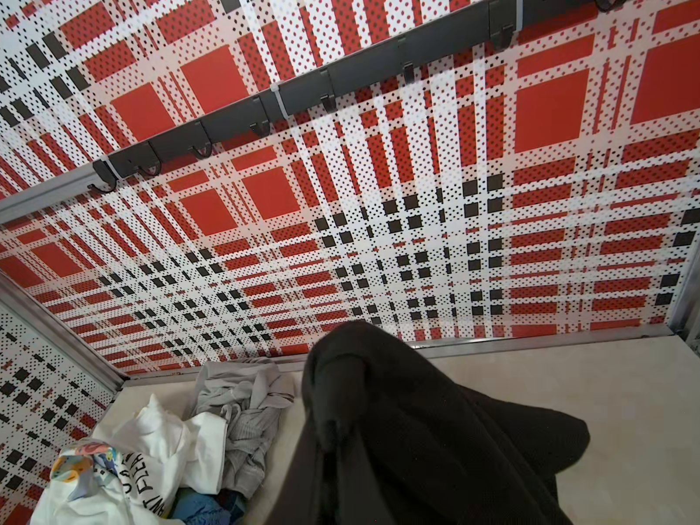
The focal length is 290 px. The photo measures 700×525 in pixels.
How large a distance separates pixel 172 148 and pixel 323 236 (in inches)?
9.48

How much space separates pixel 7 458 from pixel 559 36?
43.41 inches

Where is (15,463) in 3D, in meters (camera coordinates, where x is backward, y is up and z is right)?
(-0.568, -0.387, -0.686)

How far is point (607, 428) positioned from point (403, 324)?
1.019 feet

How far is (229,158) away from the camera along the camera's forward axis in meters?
0.403

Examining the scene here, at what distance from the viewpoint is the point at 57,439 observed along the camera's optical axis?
63.8 centimetres

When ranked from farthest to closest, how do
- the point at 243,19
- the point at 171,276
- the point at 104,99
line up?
the point at 171,276
the point at 104,99
the point at 243,19

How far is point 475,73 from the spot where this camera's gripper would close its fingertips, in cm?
36.6

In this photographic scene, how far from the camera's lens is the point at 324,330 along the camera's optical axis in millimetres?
640

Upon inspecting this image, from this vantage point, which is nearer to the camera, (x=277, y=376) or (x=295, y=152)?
(x=295, y=152)

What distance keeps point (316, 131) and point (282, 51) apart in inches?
3.51

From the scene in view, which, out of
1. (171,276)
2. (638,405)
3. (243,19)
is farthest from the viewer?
(171,276)

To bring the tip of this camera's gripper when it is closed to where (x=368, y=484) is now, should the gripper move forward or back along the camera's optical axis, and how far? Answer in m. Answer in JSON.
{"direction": "back", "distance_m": 0.030}

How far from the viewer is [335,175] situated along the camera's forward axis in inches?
16.28

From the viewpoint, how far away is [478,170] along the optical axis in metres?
0.396

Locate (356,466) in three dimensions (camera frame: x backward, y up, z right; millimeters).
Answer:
(-68, -44, 1)

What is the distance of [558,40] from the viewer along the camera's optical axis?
306mm

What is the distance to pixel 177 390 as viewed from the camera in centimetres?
68.4

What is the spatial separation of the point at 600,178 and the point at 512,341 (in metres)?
0.277

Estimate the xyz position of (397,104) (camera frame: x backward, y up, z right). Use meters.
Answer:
(-0.351, 0.177, 0.056)

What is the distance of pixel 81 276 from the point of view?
0.567m

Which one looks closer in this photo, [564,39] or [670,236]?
[564,39]

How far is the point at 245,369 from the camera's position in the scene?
0.555 meters

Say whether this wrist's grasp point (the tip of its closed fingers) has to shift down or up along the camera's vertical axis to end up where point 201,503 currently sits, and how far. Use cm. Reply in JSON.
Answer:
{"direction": "down", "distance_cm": 25.9}

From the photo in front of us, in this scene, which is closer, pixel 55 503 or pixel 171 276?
pixel 55 503

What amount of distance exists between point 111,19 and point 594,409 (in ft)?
2.466

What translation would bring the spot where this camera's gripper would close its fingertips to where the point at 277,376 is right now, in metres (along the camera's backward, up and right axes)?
(-0.474, -0.160, -0.136)
